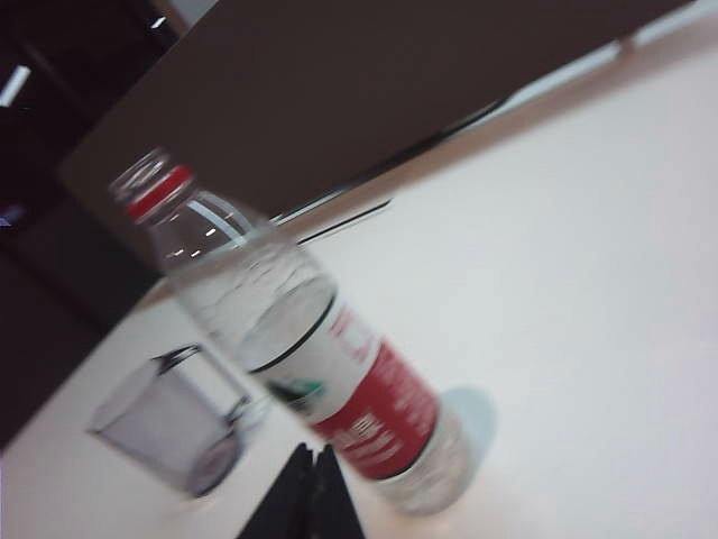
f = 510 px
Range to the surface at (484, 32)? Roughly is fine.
62 centimeters
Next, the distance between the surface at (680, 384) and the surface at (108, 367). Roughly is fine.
101 centimeters
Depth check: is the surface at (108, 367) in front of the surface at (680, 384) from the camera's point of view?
No
